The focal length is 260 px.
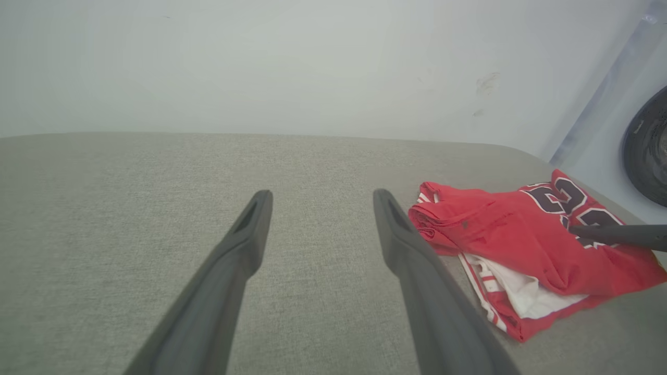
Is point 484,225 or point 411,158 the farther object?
point 411,158

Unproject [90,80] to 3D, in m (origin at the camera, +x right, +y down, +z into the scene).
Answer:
(-0.485, -0.196, 0.494)

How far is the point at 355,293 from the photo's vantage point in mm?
212

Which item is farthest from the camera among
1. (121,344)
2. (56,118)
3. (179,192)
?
(56,118)

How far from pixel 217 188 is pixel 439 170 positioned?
334 millimetres

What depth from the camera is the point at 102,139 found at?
0.37 metres

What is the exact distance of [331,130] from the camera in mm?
712

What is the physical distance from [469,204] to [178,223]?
29.5 cm

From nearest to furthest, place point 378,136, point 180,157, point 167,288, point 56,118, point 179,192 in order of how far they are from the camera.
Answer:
point 167,288 → point 179,192 → point 180,157 → point 56,118 → point 378,136

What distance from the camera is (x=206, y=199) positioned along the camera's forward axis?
0.903ft

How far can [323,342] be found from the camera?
0.18 metres

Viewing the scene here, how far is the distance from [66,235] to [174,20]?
17.76 inches

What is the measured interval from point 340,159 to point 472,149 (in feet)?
1.05

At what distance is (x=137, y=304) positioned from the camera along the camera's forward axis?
6.92 inches

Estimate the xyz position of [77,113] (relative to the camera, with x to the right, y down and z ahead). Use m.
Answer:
(-0.538, -0.136, 0.519)

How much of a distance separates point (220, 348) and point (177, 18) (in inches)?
23.97

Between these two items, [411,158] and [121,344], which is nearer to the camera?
[121,344]

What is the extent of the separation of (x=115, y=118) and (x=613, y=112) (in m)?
1.61

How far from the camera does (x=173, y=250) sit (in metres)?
0.22

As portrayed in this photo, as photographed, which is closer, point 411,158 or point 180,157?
point 180,157

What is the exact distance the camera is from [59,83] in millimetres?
481

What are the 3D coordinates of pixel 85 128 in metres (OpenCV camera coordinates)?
(-0.537, -0.108, 0.536)

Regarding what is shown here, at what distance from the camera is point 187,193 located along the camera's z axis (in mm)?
278
